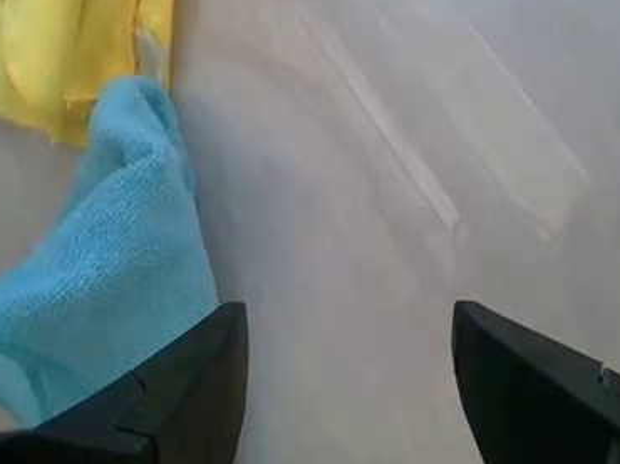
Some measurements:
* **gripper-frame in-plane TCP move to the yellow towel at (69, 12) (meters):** left by 0.11, up by 0.06
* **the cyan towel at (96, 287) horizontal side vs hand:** left
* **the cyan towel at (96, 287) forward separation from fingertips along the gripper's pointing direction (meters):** 0.07
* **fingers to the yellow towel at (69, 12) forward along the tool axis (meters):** 0.16
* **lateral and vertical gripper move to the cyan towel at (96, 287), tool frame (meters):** left by 0.08, down by 0.03
